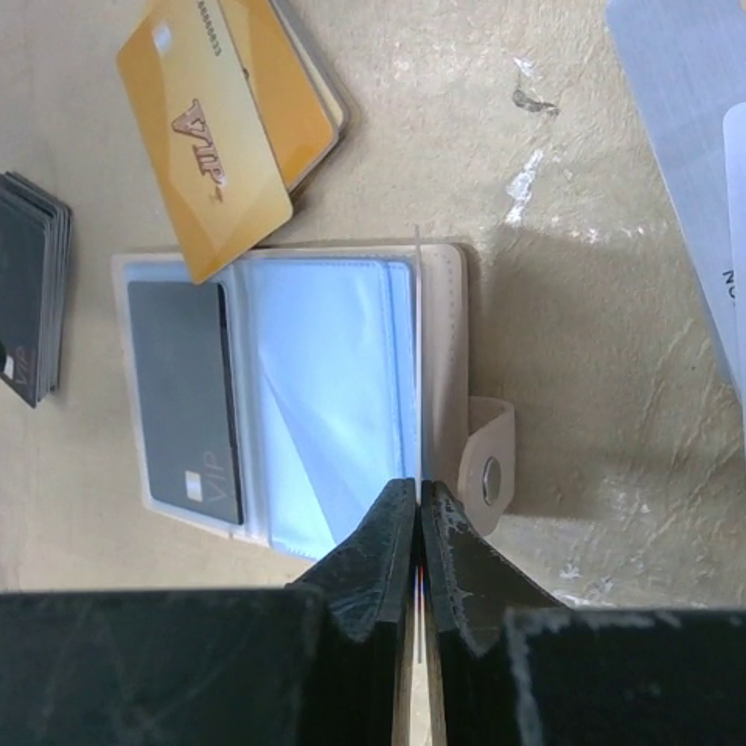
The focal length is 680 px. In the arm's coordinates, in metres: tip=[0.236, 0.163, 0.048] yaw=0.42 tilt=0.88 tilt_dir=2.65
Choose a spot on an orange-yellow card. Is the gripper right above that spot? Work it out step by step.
Orange-yellow card: at (294, 117)
Spot straight below the gripper: (486, 472)
Error right in the picture ≈ -0.064 m
Error up in the picture ≈ 0.093 m
Picture right, in the arm's axes = (cos(yaw), sin(yaw)) = (cos(0.42), sin(0.42)) = (0.913, 0.408)
Picture up, in the arm's axes = (-sin(yaw), cos(yaw)) = (-0.408, 0.913)
Move = error right × picture right + error up × picture up = -0.064 × (0.913, 0.408) + 0.093 × (-0.408, 0.913) = (-0.096, 0.059) m
Goal = tip + move = (0.236, 0.163) + (-0.096, 0.059) = (0.140, 0.222) m
Distance to move = √((-0.096)² + 0.059²) = 0.113 m
Lined up (within 0.02 m)? 0.113 ≥ 0.02, so no
